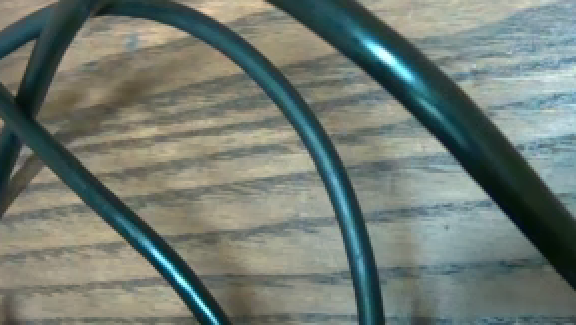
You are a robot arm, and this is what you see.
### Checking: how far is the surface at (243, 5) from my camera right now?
Approximately 137 millimeters.

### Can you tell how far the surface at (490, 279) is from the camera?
Approximately 105 millimeters.

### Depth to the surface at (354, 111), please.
Approximately 122 millimeters.

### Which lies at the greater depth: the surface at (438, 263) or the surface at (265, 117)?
The surface at (265, 117).

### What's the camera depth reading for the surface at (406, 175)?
Approximately 115 millimeters.

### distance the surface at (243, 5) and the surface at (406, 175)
Approximately 50 millimeters.

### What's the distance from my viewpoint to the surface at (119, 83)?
Approximately 147 millimeters.

